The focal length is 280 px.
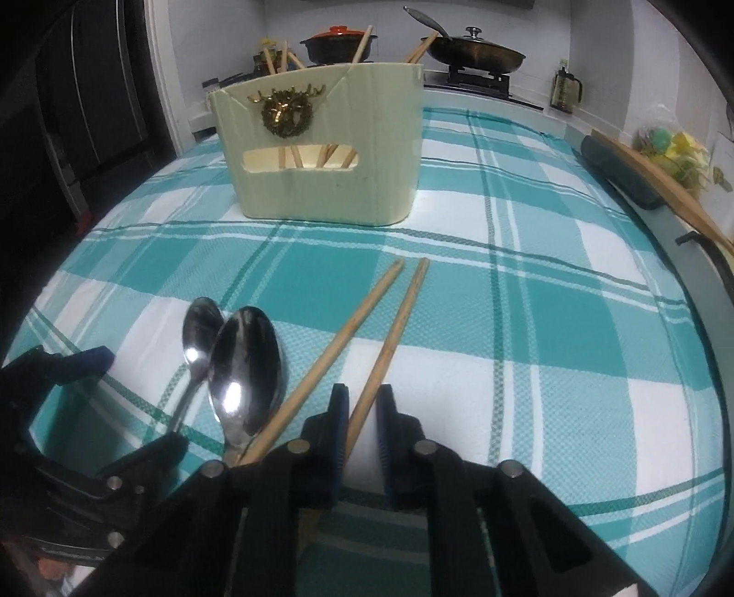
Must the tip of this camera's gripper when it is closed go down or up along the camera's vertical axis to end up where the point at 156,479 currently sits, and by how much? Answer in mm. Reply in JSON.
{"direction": "down", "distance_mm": 34}

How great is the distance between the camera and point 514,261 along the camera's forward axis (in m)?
0.180

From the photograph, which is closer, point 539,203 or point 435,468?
point 435,468

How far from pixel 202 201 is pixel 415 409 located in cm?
31.3

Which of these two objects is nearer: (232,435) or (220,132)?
(232,435)

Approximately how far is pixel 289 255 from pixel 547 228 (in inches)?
8.74

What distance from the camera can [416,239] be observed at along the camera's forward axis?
0.197 metres

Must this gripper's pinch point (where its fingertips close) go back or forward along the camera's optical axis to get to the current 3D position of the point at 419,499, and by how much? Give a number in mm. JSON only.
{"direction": "back", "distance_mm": 62}

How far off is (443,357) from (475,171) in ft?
0.817

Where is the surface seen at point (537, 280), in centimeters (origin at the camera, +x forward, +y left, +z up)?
(16.8, -12.2, 2.6)

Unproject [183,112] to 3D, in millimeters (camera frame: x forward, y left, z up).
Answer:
(546, 537, 616)

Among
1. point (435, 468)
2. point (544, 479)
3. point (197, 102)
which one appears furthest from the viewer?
point (197, 102)

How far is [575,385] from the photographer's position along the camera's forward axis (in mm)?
119

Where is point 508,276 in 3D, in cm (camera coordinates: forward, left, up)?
(17.1, -9.8, 2.8)

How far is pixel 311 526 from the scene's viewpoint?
92 millimetres

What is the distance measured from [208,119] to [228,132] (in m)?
0.694

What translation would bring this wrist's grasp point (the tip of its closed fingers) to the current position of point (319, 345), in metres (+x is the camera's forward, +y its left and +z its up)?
(0.018, 0.024, 0.022)

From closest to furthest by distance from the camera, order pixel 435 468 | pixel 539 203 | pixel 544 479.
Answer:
pixel 435 468
pixel 544 479
pixel 539 203

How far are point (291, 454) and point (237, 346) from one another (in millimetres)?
64

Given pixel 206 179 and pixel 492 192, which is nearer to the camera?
pixel 492 192

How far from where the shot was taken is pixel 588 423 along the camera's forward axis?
0.104 meters

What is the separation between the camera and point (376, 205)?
19.5cm

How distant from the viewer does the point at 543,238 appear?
0.644ft

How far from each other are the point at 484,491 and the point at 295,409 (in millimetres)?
89

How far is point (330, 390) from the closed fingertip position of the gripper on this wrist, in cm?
1.7

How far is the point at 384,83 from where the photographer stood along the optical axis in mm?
123

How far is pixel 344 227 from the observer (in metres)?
0.212
